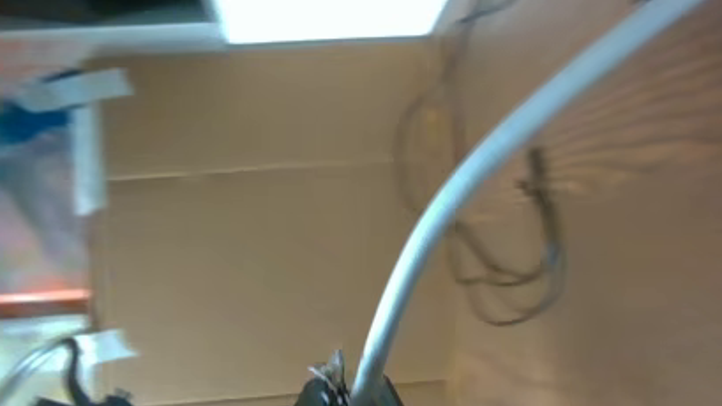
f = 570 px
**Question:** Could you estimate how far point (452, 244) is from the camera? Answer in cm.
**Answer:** 94.8 centimetres

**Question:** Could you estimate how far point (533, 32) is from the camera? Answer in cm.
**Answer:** 58.2 centimetres

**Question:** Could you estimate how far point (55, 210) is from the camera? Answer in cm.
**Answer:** 95.1 centimetres

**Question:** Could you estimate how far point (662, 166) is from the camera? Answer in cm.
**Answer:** 39.2 centimetres

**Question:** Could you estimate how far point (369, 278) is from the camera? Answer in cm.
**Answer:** 98.7 centimetres

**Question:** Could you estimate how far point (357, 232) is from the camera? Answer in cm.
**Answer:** 99.3 centimetres

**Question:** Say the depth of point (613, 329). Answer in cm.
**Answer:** 46.8 centimetres

